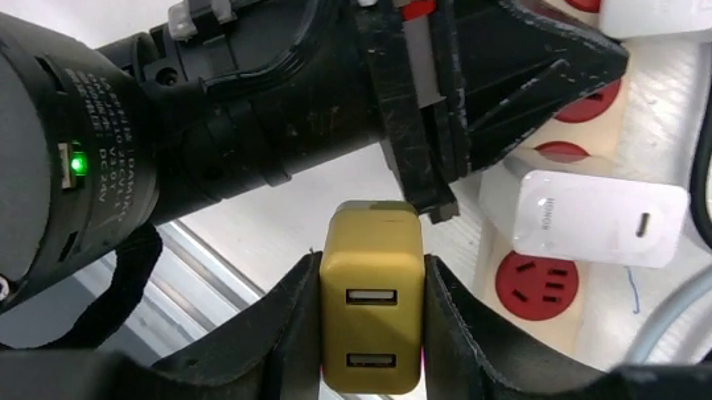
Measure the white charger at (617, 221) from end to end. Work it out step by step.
Real size ≈ 5.3 cm
Opposite edges: (516, 210), (680, 229)
Size in the image = √((680 - 516)² + (229 - 210)²) = 165 px
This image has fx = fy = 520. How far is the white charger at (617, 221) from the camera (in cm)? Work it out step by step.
Depth = focal length × real size / size in the image = 520 × 5.3 / 165 = 16.7 cm
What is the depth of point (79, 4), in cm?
34.0
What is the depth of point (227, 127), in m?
0.139
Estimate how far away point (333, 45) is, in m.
0.136
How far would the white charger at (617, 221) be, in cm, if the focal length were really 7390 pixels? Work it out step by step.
Depth = focal length × real size / size in the image = 7390 × 5.3 / 165 = 237.4 cm
